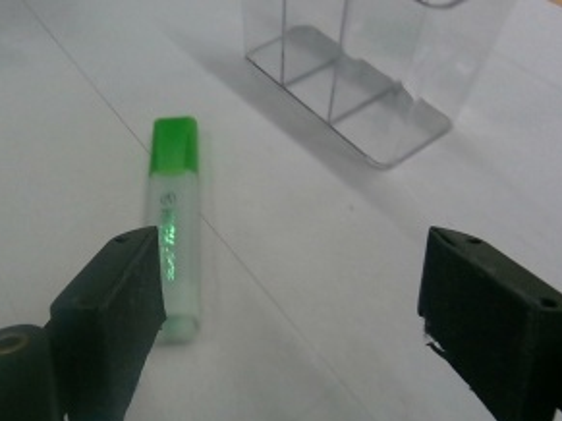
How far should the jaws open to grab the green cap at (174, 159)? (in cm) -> 2.2cm
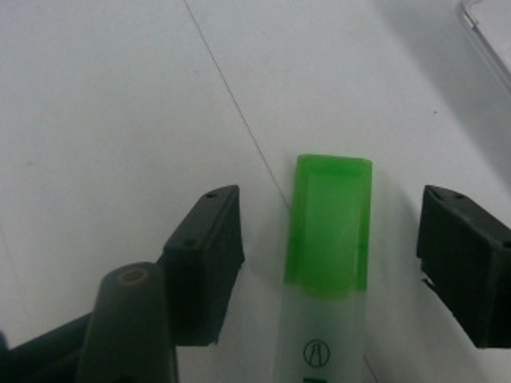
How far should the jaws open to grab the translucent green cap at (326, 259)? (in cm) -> 2.2cm
